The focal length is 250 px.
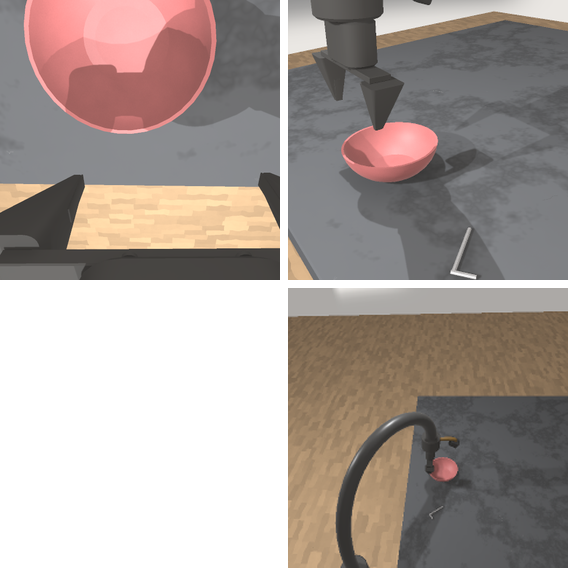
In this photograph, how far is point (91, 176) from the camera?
27.6cm

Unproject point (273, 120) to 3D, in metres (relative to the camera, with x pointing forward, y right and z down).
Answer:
(0.229, 0.122, -0.018)

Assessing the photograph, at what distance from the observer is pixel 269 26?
0.191 m

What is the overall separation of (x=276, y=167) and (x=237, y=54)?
0.411 ft

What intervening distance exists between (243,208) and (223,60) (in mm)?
1505

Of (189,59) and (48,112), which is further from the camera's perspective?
(48,112)

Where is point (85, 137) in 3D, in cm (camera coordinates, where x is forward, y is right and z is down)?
(25.2, -5.4, -0.3)

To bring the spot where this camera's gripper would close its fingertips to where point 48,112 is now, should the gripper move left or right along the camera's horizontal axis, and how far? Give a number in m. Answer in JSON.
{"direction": "left", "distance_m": 0.102}

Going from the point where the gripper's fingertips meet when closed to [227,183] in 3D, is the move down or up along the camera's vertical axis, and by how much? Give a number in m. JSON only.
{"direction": "down", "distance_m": 0.026}

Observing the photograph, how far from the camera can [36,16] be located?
0.549 feet

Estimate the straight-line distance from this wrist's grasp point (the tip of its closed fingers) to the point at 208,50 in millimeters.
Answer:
92

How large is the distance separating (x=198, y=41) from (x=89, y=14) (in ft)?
0.276

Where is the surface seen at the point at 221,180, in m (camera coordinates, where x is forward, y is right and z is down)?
(0.267, 0.087, 0.043)

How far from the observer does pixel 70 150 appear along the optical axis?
26.1 centimetres

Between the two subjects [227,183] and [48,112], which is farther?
[227,183]

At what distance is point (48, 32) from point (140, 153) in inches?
5.28

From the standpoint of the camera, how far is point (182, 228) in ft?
5.383

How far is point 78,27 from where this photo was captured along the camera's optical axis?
0.195m

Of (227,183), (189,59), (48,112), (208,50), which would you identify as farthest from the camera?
(227,183)

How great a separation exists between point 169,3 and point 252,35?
0.228 feet

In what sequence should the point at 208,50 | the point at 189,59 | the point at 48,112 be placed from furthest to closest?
1. the point at 48,112
2. the point at 189,59
3. the point at 208,50

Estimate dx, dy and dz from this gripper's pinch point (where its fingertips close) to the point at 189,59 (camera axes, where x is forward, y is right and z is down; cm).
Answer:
(5.6, 2.1, -8.1)

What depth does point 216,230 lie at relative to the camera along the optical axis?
163.1 centimetres

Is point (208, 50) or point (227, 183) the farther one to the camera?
point (227, 183)

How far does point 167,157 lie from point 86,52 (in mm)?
124

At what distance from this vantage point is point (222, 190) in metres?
1.462

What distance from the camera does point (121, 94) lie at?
216 mm
